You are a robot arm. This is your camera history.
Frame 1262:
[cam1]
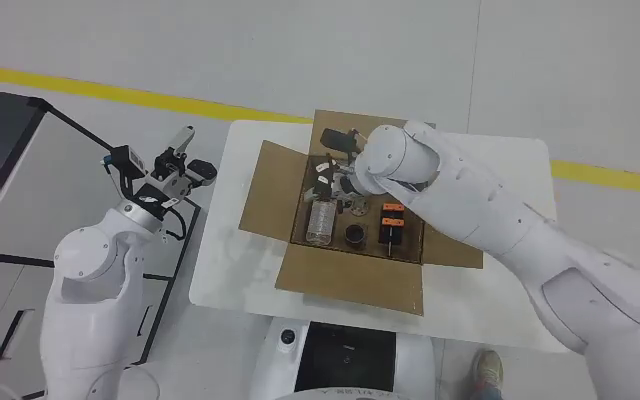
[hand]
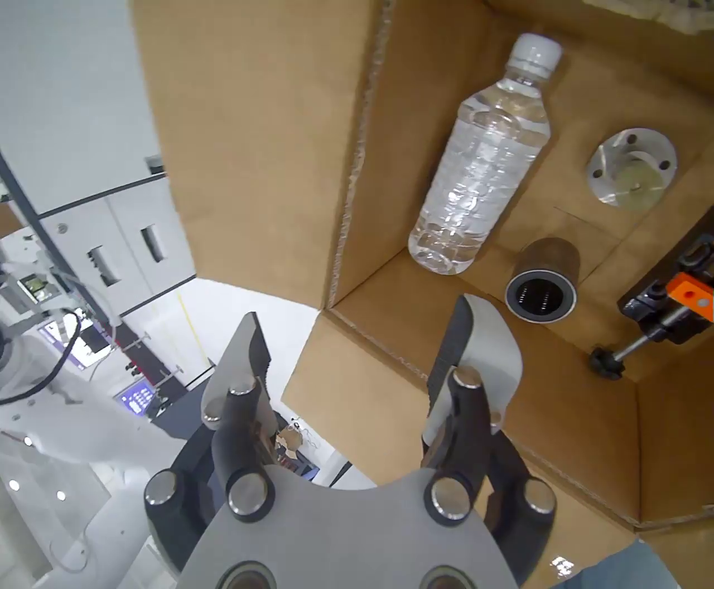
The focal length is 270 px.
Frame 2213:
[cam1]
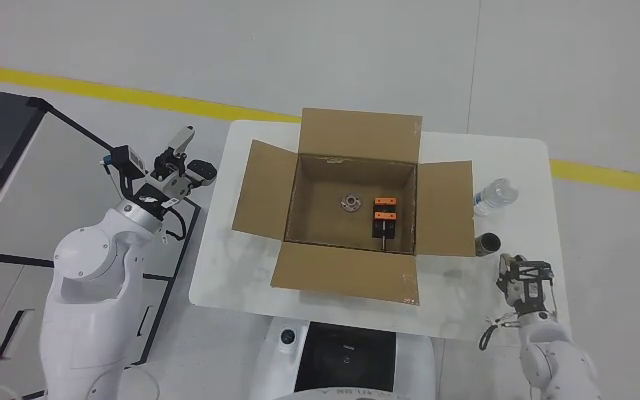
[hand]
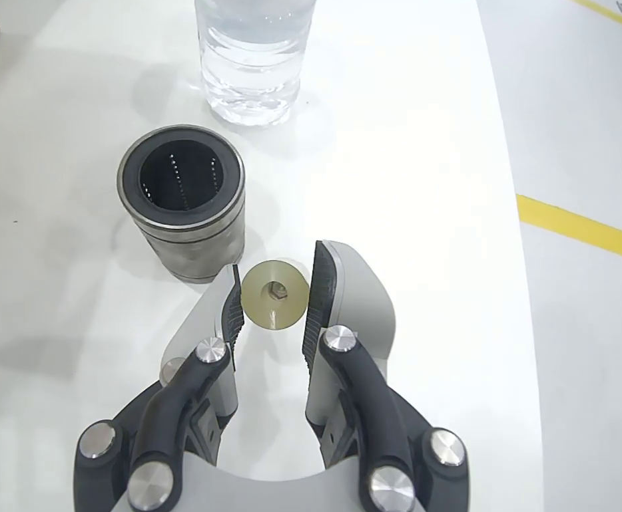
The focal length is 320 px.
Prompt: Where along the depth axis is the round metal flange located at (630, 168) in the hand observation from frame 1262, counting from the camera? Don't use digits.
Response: Eighteen centimetres

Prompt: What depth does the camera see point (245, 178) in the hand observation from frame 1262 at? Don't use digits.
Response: Eighteen centimetres

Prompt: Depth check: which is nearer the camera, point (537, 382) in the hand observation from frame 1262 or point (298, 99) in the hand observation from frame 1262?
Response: Point (298, 99) in the hand observation from frame 1262

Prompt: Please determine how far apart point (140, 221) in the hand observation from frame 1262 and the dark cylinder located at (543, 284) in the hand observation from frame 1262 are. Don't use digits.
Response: Eighty centimetres

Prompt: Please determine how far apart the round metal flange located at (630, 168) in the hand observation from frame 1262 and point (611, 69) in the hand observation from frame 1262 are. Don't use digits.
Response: Seven centimetres

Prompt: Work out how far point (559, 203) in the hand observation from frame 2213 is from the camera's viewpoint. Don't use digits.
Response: One hundred twelve centimetres

